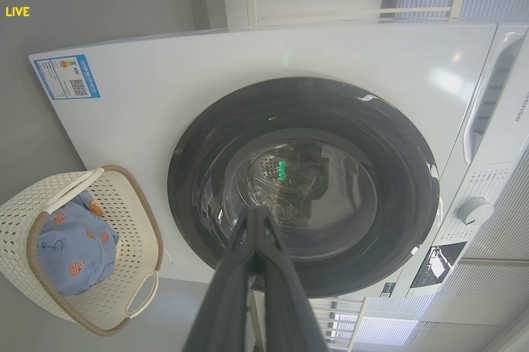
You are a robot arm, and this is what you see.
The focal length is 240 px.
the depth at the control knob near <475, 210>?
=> The depth is 38.7 cm.
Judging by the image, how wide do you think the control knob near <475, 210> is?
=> 4.9 cm, roughly.
